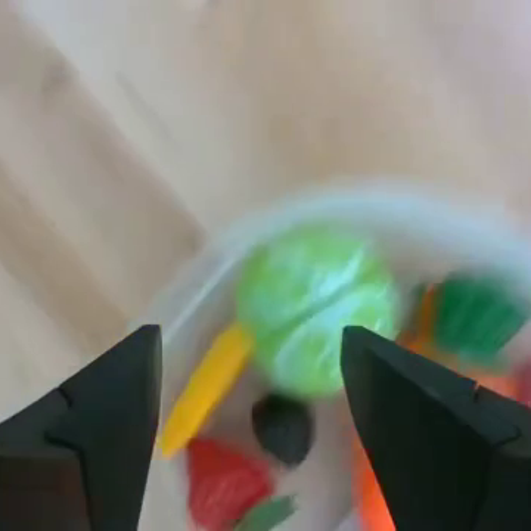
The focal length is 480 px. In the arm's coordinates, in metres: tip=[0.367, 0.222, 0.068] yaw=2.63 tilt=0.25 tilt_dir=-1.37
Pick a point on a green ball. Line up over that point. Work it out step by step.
Green ball: pixel (317, 285)
Where the gripper would land: (275, 306)
Gap right in the image ~ 0.013 m
Gap up in the image ~ 0.007 m
Image right, in the arm's axes = (cos(yaw), sin(yaw)) = (cos(2.63), sin(2.63)) = (-0.872, 0.490)
Image up, in the arm's axes = (-sin(yaw), cos(yaw)) = (-0.490, -0.872)
Move = gap right * image right + gap up * image up = 0.013 * (-0.872, 0.490) + 0.007 * (-0.490, -0.872) = (-0.015, 0.000) m
Target = tip + move = (0.367, 0.222) + (-0.015, 0.000) = (0.352, 0.222) m
Length of the move = sqrt((-0.015)**2 + 0.000**2) = 0.015 m
Lined up already (within 0.02 m)? 0.015 < 0.02, so yes
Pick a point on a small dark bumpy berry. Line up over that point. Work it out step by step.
Small dark bumpy berry: pixel (282, 418)
Where the gripper would land: (275, 306)
Gap right in the image ~ 0.002 m
Gap up in the image ~ -0.049 m
Image right, in the arm's axes = (cos(yaw), sin(yaw)) = (cos(2.63), sin(2.63)) = (-0.872, 0.490)
Image up, in the arm's axes = (-sin(yaw), cos(yaw)) = (-0.490, -0.872)
Move = gap right * image right + gap up * image up = 0.002 * (-0.872, 0.490) + (-0.049) * (-0.490, -0.872) = (0.022, 0.044) m
Target = tip + move = (0.367, 0.222) + (0.022, 0.044) = (0.389, 0.266) m
Length of the move = sqrt(0.022**2 + 0.044**2) = 0.049 m
Lined up already (within 0.02 m)? 0.049 >= 0.02, so no
